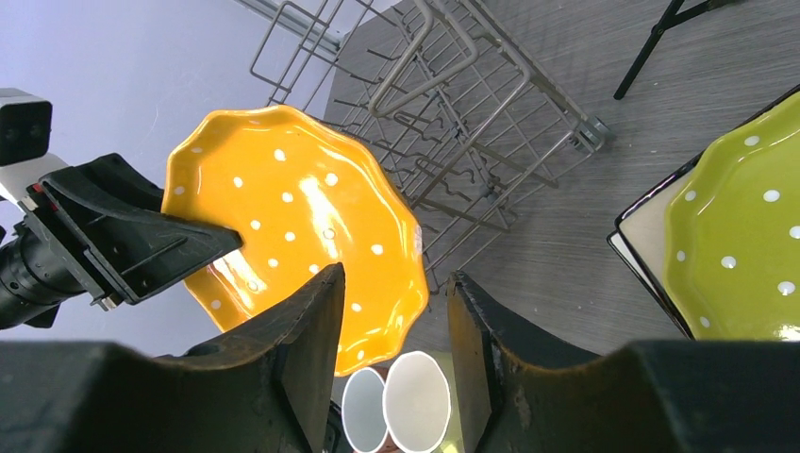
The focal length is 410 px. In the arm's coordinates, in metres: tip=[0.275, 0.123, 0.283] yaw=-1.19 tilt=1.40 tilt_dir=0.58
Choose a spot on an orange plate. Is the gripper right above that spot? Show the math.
Orange plate: at (274, 178)
Where the gripper would land: (665, 345)
Offset right in the picture: about -0.114 m
Offset up in the picture: about 0.090 m
Picture right, in the arm's axes = (cos(yaw), sin(yaw)) = (cos(-1.19), sin(-1.19)) = (0.372, -0.928)
Picture up, in the arm's axes = (-sin(yaw), cos(yaw)) = (0.928, 0.372)
Move = offset right * picture right + offset up * picture up = -0.114 * (0.372, -0.928) + 0.090 * (0.928, 0.372) = (0.041, 0.139) m
New position = tip + move = (0.275, 0.123) + (0.041, 0.139) = (0.316, 0.262) m
Distance to move = sqrt(0.041^2 + 0.139^2) = 0.145 m
Lined up (within 0.02 m)? 0.145 >= 0.02, so no
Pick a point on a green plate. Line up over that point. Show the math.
Green plate: at (731, 261)
Where the gripper would land: (665, 345)
Offset right in the picture: about 0.063 m
Offset up in the picture: about 0.042 m
Picture right, in the arm's axes = (cos(yaw), sin(yaw)) = (cos(-1.19), sin(-1.19)) = (0.372, -0.928)
Picture up, in the arm's axes = (-sin(yaw), cos(yaw)) = (0.928, 0.372)
Move = offset right * picture right + offset up * picture up = 0.063 * (0.372, -0.928) + 0.042 * (0.928, 0.372) = (0.062, -0.043) m
New position = tip + move = (0.275, 0.123) + (0.062, -0.043) = (0.337, 0.080) m
Distance to move = sqrt(0.062^2 + (-0.043)^2) = 0.075 m
Already lined up (within 0.02 m)? 0.075 >= 0.02, so no
